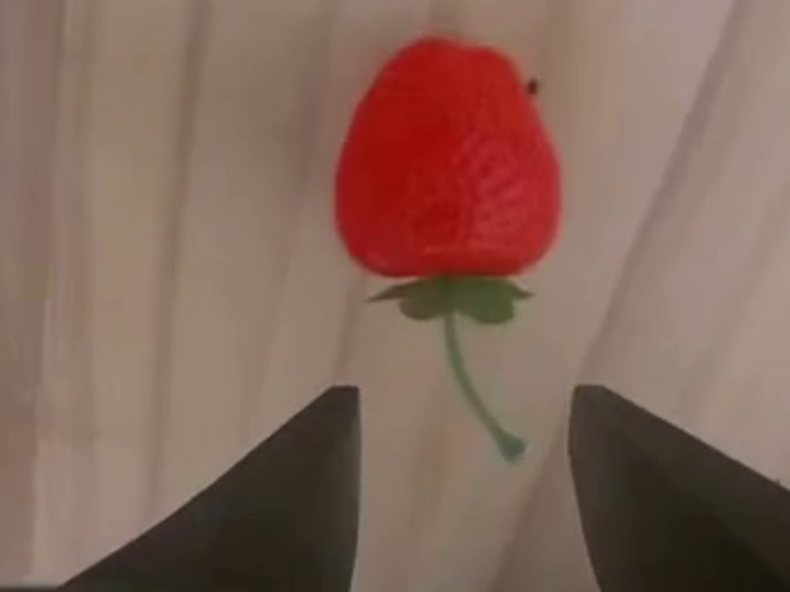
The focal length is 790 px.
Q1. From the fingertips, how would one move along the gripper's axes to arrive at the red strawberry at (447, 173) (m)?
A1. left 0.003 m, up 0.028 m, forward 0.025 m

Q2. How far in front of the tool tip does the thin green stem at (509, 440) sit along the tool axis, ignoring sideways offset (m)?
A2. 0.073 m

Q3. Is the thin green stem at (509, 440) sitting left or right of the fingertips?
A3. right

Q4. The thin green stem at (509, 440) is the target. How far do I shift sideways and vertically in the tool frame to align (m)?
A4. right 0.016 m, down 0.051 m

